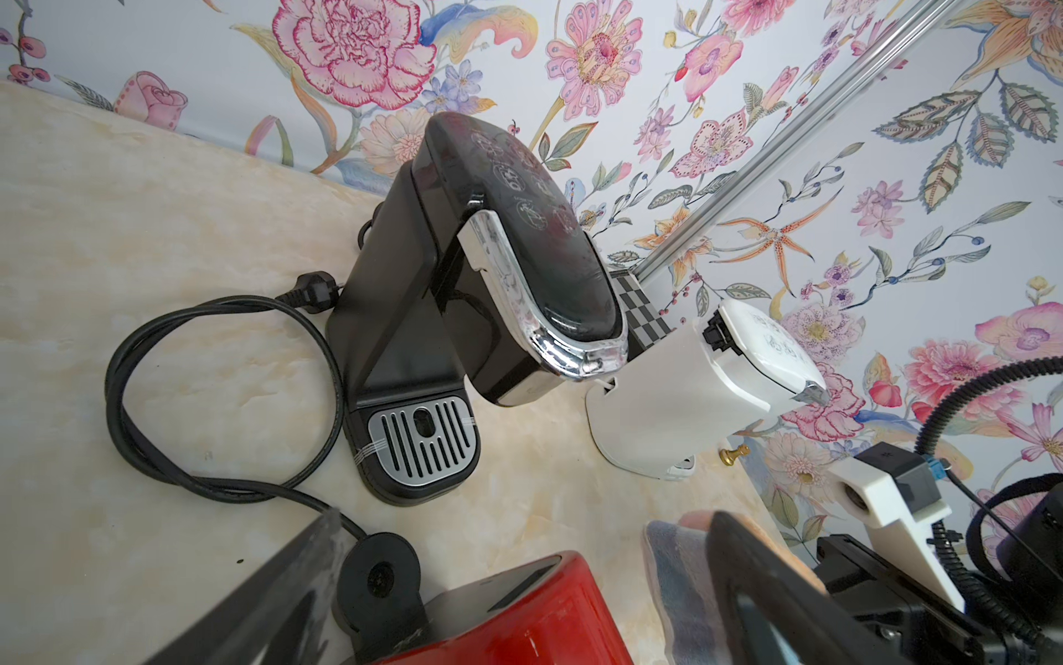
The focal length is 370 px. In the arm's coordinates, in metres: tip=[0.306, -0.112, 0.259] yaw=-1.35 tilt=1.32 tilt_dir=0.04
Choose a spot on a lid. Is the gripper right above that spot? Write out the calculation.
Lid: pixel (485, 162)
Going straight down, the gripper lands at: (308, 652)
Error right in the picture ≈ -0.025 m (as if seen from straight overhead; perspective puts the point's pixel right of the landing spot)
Error up in the picture ≈ 0.198 m
Picture right, in the arm's axes = (cos(yaw), sin(yaw)) = (cos(-1.35), sin(-1.35)) = (0.219, -0.976)
Picture up, in the arm's axes = (-sin(yaw), cos(yaw)) = (0.976, 0.219)
Move = error right × picture right + error up × picture up = -0.025 × (0.219, -0.976) + 0.198 × (0.976, 0.219) = (0.188, 0.068) m
Goal = tip + move = (0.306, -0.112) + (0.188, 0.068) = (0.494, -0.044) m
Length of the move = √(0.188² + 0.068²) = 0.200 m
Lined up (within 0.02 m)? 0.200 ≥ 0.02, so no
